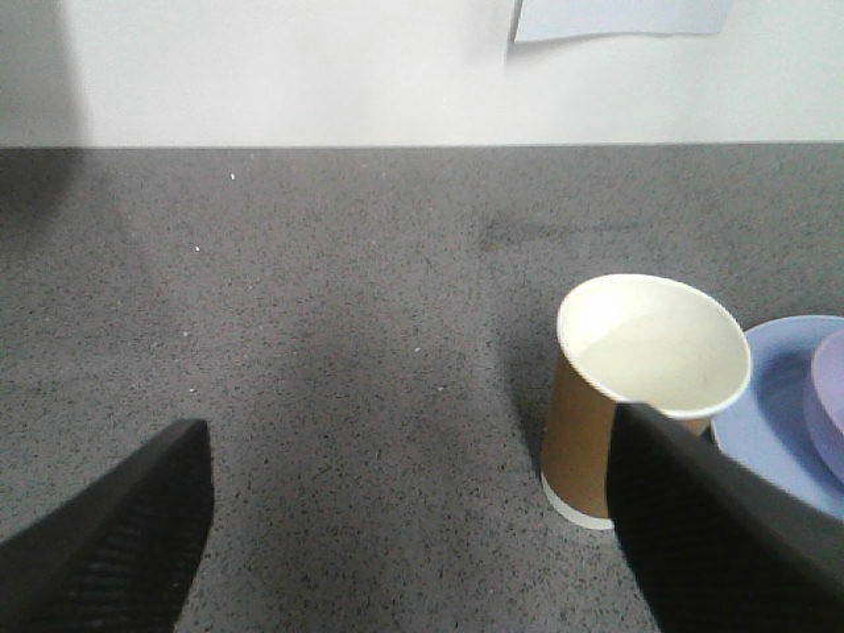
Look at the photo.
is the gripper right of the cup at <649, 339>
no

Would a 0.45 m advance of the TCP along its approach vector fall short of the cup at <649, 339>?
no

Is the plate at <760, 431> on the gripper's right or left side? Use a full sentence.
The lateral correction needed for the plate at <760, 431> is to the right.

